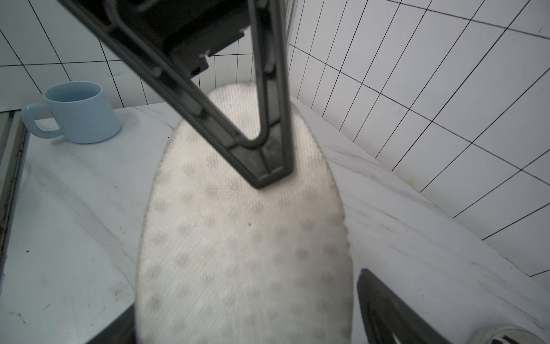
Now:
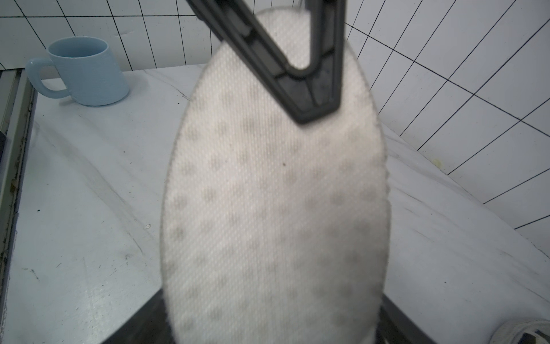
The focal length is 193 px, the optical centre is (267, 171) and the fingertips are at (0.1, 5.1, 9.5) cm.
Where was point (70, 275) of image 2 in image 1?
[58, 317]
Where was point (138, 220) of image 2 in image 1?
[129, 255]
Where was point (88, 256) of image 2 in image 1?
[77, 296]
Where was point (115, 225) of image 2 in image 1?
[105, 261]
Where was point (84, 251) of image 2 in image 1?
[73, 291]
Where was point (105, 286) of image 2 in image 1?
[94, 325]
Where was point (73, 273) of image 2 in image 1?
[61, 314]
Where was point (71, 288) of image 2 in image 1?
[59, 331]
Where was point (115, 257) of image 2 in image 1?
[104, 294]
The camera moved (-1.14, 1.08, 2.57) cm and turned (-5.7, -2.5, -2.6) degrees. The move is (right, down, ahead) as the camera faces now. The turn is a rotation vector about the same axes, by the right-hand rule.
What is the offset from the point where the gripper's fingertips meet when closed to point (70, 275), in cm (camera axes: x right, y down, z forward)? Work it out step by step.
In image 1: (58, 317)
Lens distortion: small, but non-square pixels can throw off triangulation
Depth by eye ≈ 21.5 cm
Right of the camera ≈ -21.9 cm
Down from the camera ≈ 10.9 cm
From the fingertips = (right, down, depth) - fingertips = (-21.9, 10.9, 21.5) - (0.1, 5.1, 9.5) = (-22.0, 5.8, 12.0) cm
Would the fingertips close on that exact spot? no
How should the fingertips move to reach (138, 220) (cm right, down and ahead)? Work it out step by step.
In image 1: (129, 255)
Lens distortion: small
Without the rotation = (129, 255) rotated by (5.7, 2.5, 2.6) degrees = (143, 225)
Parallax in x = 143 - 138 = 5 px, too small to triangulate
Depth by eye ≈ 26.3 cm
Right of the camera ≈ -17.5 cm
Down from the camera ≈ 6.3 cm
From the fingertips = (right, down, depth) - fingertips = (-17.5, 6.3, 26.3) - (0.1, 5.1, 9.5) = (-17.6, 1.2, 16.8) cm
Would the fingertips close on that exact spot? no
